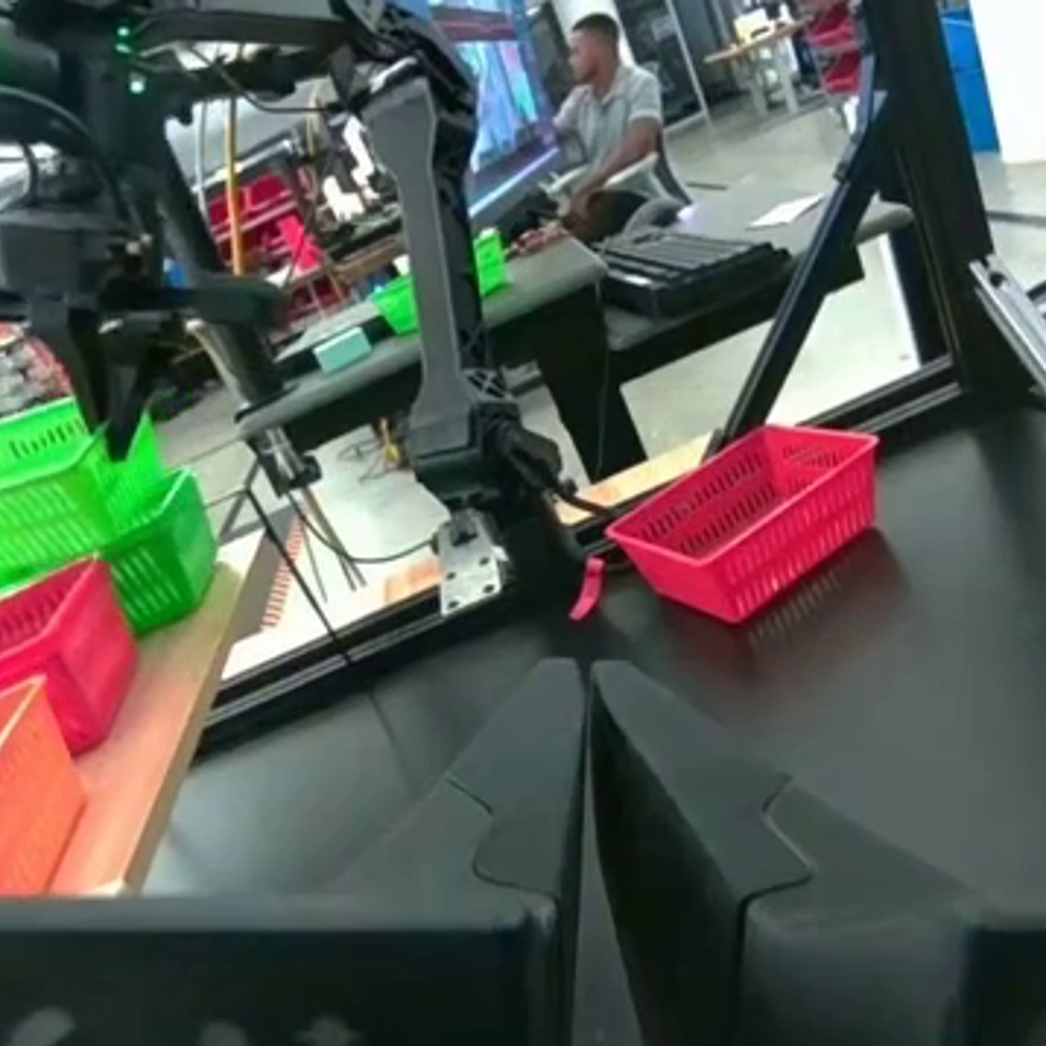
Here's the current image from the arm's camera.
**Question:** Is the breadth of the red basket at pixel (714, 565) smaller than 30 cm?
[a] No [b] Yes
**Answer:** b

**Question:** From the camera, how far is the red basket at pixel (714, 565)?
[a] 55.7 cm [b] 115.9 cm
**Answer:** a

**Question:** Compute the norm of the vector from the green basket at pixel (13, 498) to the red basket at pixel (714, 565).
[a] 60.2 cm [b] 140.2 cm [c] 39.5 cm [d] 91.9 cm
**Answer:** c

